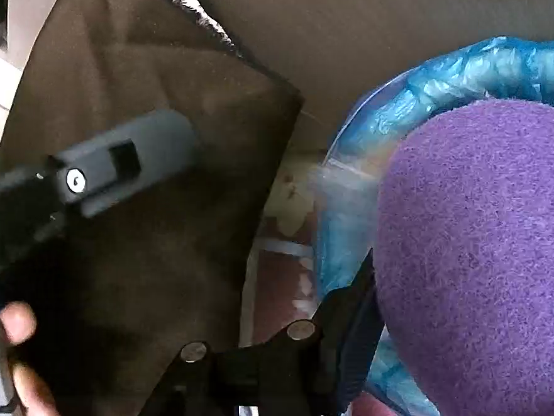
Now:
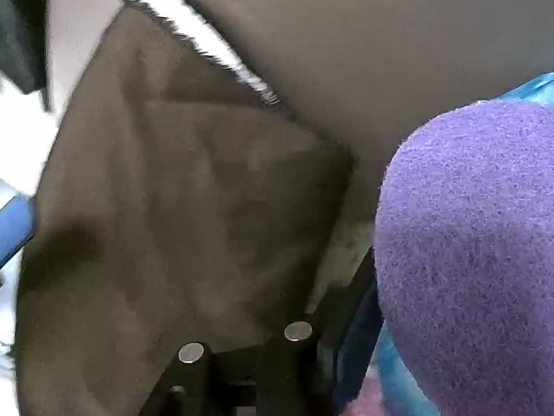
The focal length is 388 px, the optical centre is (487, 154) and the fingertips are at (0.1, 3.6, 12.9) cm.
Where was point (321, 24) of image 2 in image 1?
out of view
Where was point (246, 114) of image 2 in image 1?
[205, 57]
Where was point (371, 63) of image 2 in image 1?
[328, 11]
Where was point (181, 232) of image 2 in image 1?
[139, 175]
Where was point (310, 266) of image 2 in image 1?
[259, 204]
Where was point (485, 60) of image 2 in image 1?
[434, 18]
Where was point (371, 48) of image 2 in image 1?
out of view
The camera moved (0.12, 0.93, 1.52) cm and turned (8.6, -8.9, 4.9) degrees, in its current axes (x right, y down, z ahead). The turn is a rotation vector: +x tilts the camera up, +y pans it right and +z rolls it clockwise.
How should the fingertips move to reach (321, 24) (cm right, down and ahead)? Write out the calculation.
Match in image 1: out of view, so can't triangulate
Depth by eye ≈ 21.1 cm
Right of the camera ≈ -10.1 cm
Down from the camera ≈ -7.9 cm
From the fingertips = (right, down, depth) − fingertips = (-10.1, -7.9, 21.1) − (0.1, 3.6, 12.9) = (-10.2, -11.5, 8.2) cm
Between the fingers? no
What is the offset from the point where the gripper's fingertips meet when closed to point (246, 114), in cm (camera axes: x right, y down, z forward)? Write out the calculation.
Match in image 1: (205, 57)
Lens distortion: too large to triangulate
Depth by eye ≈ 22.3 cm
Right of the camera ≈ -16.1 cm
Down from the camera ≈ -2.6 cm
From the fingertips = (right, down, depth) − fingertips = (-16.1, -2.6, 22.3) − (0.1, 3.6, 12.9) = (-16.2, -6.2, 9.4) cm
Between the fingers? no
